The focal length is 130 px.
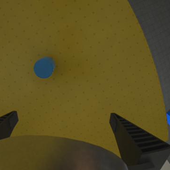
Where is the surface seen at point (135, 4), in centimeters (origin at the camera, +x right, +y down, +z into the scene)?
(45.3, -69.6, 93.4)

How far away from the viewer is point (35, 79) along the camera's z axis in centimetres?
19.5

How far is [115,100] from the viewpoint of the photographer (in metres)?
0.224

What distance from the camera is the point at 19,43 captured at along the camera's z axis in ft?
0.570

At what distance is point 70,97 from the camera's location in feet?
0.696

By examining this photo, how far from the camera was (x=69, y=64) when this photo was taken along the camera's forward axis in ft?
0.637

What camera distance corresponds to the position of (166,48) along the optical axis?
1097 millimetres

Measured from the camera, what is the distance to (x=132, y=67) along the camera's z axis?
0.684 ft

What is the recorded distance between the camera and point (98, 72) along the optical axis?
204 mm

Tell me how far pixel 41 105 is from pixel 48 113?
1.7 centimetres

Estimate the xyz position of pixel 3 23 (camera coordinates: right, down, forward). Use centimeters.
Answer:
(-12.4, -9.6, 15.9)

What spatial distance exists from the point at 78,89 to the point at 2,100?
0.137 metres

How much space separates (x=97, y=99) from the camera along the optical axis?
21.9cm

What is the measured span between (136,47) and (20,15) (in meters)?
0.189

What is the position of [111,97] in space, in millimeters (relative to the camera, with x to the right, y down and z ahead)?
(45, 21, 221)
